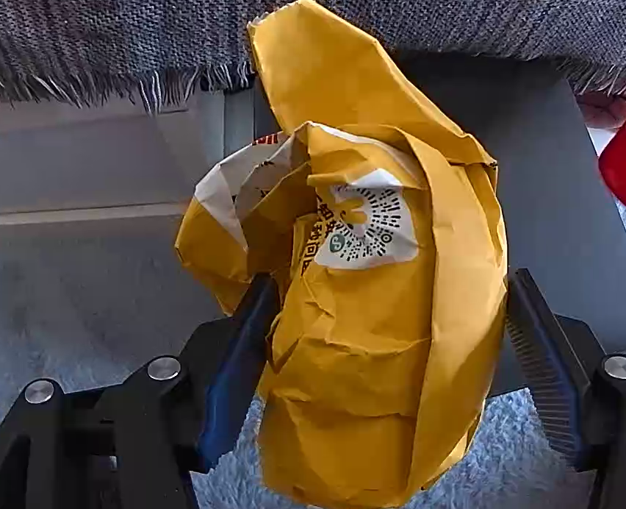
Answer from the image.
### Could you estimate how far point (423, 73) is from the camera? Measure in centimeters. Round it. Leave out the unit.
24

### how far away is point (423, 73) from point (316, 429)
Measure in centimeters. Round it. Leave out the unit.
21

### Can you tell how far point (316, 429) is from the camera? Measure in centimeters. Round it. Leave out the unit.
9

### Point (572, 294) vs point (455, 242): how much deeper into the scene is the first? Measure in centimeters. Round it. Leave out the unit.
11

